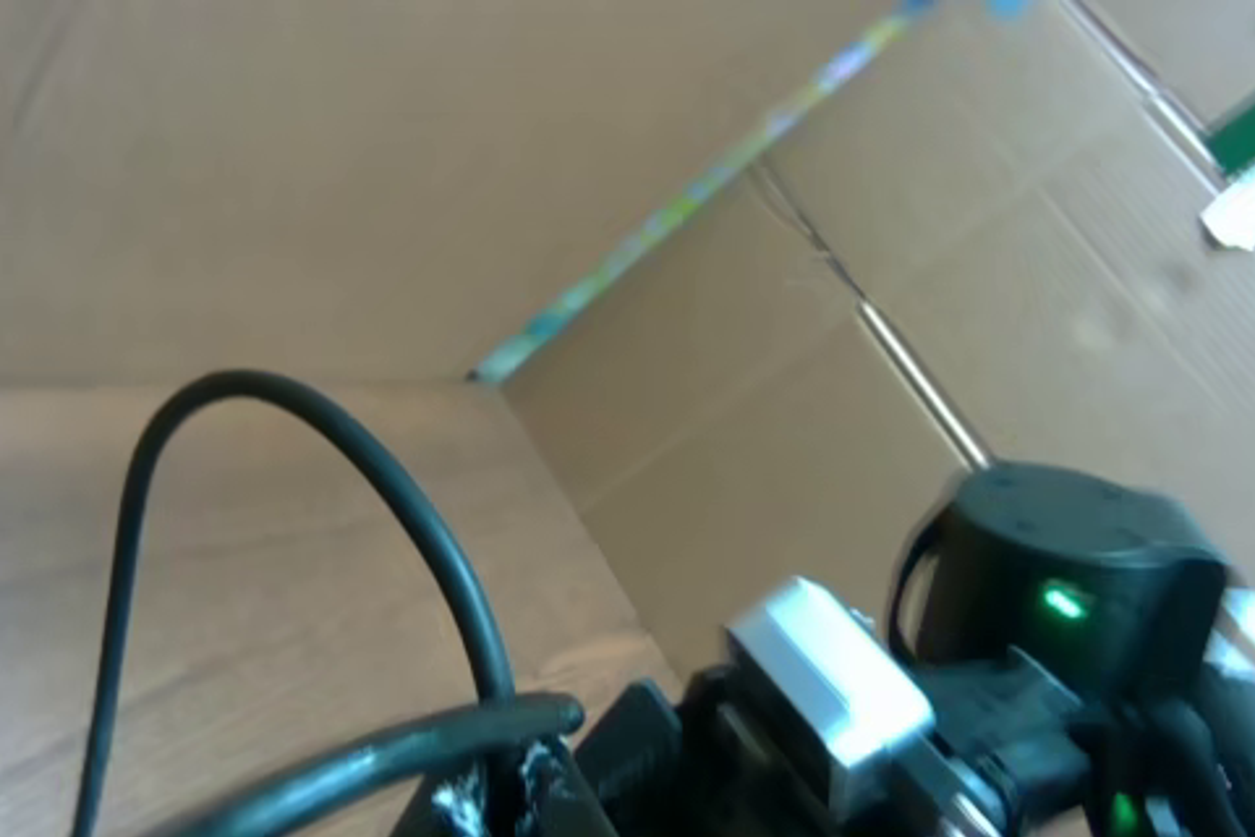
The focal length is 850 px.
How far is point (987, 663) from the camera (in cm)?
23.8
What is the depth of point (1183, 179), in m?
0.771
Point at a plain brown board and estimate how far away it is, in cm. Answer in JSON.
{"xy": [733, 299], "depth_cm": 100.8}
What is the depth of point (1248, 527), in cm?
76.3
